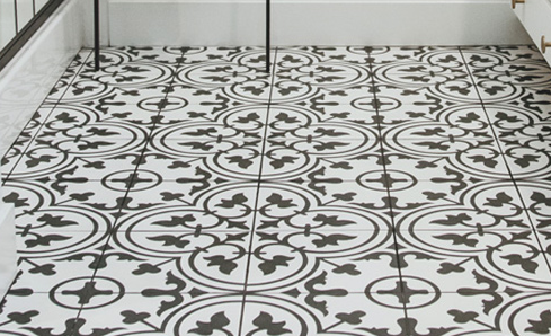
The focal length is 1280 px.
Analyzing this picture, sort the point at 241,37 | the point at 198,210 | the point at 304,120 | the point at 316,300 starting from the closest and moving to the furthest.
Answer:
the point at 316,300
the point at 198,210
the point at 304,120
the point at 241,37

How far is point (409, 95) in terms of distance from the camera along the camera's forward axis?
131 inches

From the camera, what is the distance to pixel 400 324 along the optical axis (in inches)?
82.1

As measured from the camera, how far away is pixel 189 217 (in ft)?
8.35

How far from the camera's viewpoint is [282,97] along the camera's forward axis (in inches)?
131

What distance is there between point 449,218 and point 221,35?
4.79 feet

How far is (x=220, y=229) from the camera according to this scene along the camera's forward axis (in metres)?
2.49

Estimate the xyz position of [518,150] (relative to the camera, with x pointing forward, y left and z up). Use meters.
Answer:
(2.90, -0.56, 0.04)

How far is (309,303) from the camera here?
2168 millimetres

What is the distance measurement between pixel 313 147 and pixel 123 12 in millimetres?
1091

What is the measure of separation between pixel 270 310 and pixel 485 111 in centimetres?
123

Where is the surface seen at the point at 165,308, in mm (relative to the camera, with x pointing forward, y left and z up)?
(2159, 185, -235)

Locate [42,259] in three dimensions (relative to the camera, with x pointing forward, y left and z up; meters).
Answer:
(2.36, 0.43, -0.17)

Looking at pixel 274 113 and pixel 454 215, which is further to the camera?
pixel 274 113

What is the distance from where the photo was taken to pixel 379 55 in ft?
12.2

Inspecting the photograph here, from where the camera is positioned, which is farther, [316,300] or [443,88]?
[443,88]

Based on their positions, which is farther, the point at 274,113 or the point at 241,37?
the point at 241,37

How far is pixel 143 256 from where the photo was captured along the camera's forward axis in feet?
7.77

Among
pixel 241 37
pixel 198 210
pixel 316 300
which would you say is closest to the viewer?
pixel 316 300

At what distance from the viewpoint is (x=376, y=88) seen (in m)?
3.39

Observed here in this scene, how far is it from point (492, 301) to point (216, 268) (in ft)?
1.64

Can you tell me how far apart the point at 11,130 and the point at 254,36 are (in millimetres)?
1039

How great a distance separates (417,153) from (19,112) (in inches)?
37.3
